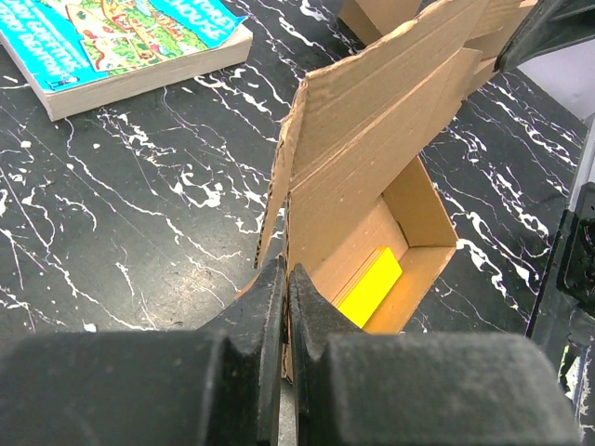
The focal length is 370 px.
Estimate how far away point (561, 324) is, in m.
0.387
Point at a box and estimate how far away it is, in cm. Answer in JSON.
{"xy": [351, 185], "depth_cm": 18.7}
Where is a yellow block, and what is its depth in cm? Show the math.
Pixel: (370, 283)
Opposite edges: (356, 273), (384, 296)
Size in pixels = sqrt((384 - 356)^2 + (296 - 273)^2) = 36 px
Real size ≈ 3.1 cm
Distance = focal length * real size / size in pixels = 370 * 3.1 / 36 = 31.9 cm
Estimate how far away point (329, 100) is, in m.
0.112
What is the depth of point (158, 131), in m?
0.320
